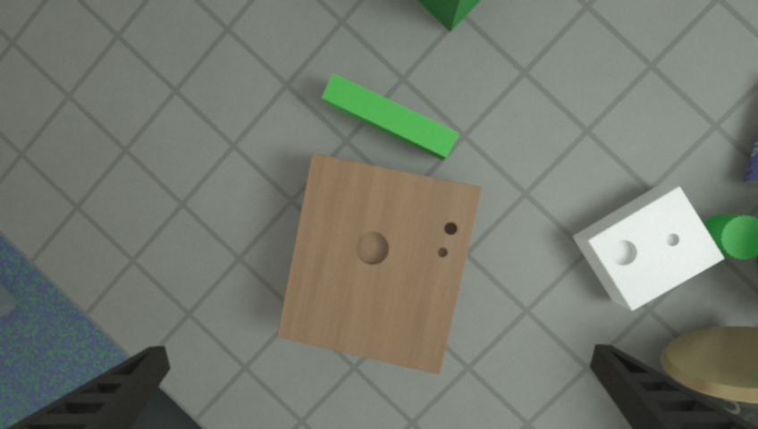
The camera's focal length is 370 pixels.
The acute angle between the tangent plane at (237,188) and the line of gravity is 90°.
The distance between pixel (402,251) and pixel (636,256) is 14.0 cm.
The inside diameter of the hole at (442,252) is 0.6 cm.
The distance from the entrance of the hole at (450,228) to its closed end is 1.0 cm.
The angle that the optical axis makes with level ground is 85°.
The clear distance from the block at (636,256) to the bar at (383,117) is 9.8 cm.
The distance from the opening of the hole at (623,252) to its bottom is 0.5 cm.
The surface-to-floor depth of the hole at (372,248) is 0.6 cm.
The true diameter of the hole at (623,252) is 1.6 cm.
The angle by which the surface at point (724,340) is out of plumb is 0°.
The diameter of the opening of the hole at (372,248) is 2.0 cm.
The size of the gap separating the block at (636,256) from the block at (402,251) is 7.0 cm.
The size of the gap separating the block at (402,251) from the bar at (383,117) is 1.4 cm.
